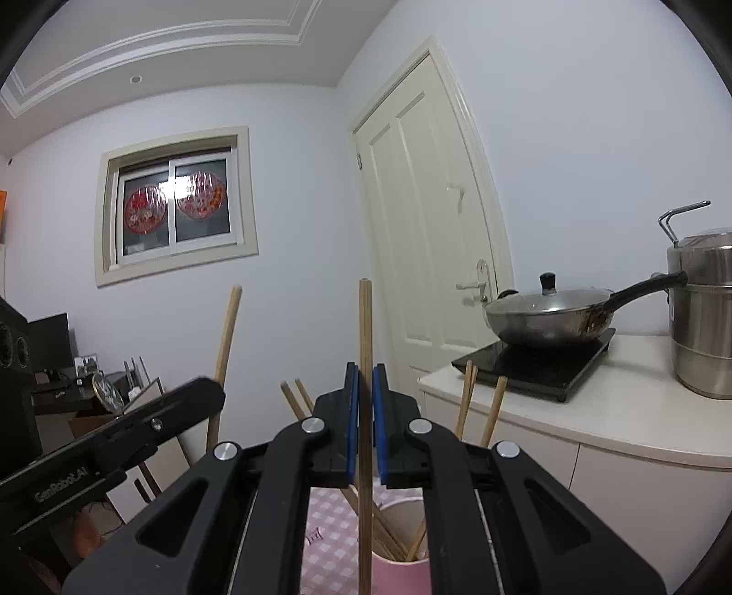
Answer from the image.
Quick check: how far is the lidded wok at x=549, y=316 from the surface at x=475, y=308? Answer in inches. -> 25.3 inches
Tell me by how much the cream door at x=430, y=238 is farther from the camera than the surface at x=587, y=208. Answer in inches. -> 25.7 inches
Which is farther out, the lidded wok at x=549, y=316 or the surface at x=191, y=347? -> The surface at x=191, y=347
how far is the surface at x=438, y=316 from the cream door at x=430, y=238 in real life
Answer in inches. -> 13.9 inches
closer one? the surface at x=475, y=308 / the black induction hob at x=535, y=366 -> The black induction hob at x=535, y=366
Compute the depth of the surface at x=126, y=360 in camera coordinates. Answer in inches. -> 44.2 inches
If you measured from the camera, would the surface at x=352, y=78 or the surface at x=438, y=316 be closer? -> The surface at x=438, y=316
Say the depth of the surface at x=141, y=237. Answer in inches. -> 49.6 inches
